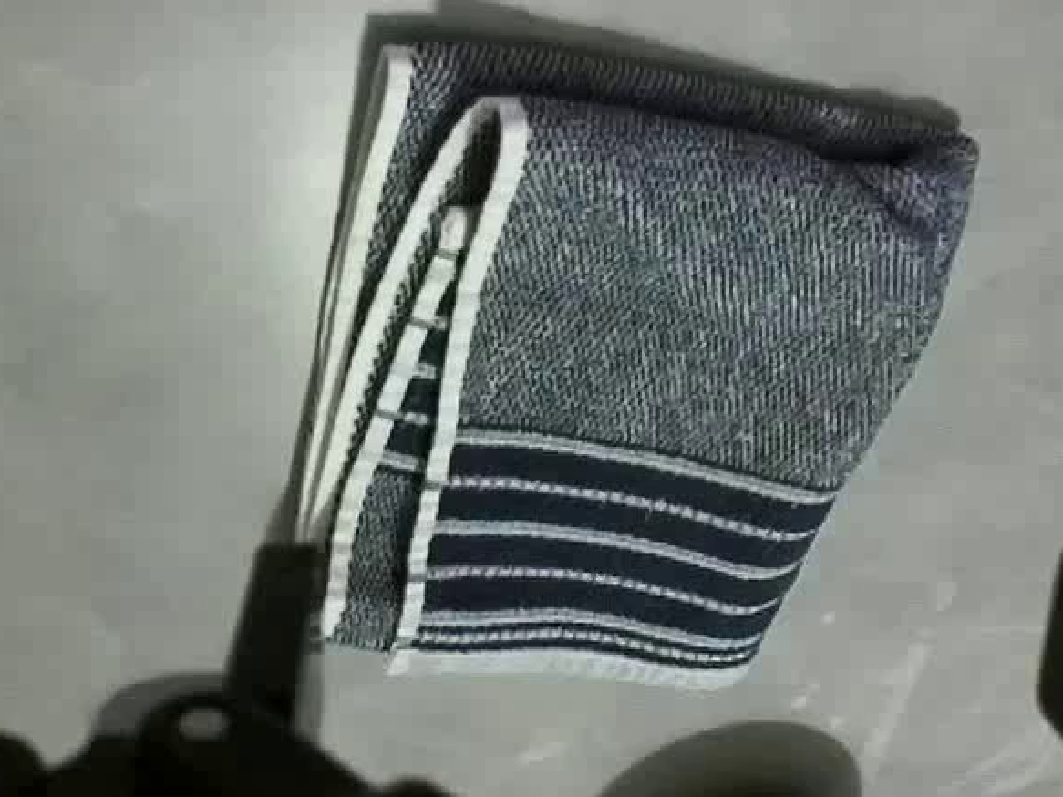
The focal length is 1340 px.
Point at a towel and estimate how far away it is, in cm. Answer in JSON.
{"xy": [639, 265], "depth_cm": 44.6}
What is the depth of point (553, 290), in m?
0.448
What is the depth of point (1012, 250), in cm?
53.3
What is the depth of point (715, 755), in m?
0.666
